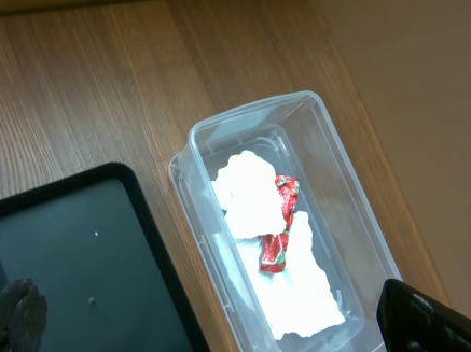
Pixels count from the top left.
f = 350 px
From the jaws, how far left or right is the black tray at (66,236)? Answer in a sentence.
Compared with the fingertips, the black tray sits off to the side by 16.5 cm left.
Along the approach axis only, how far from the fingertips to the black tray? Answer in a sentence.
The along-axis distance from the fingertips to the black tray works out to 25.2 cm.
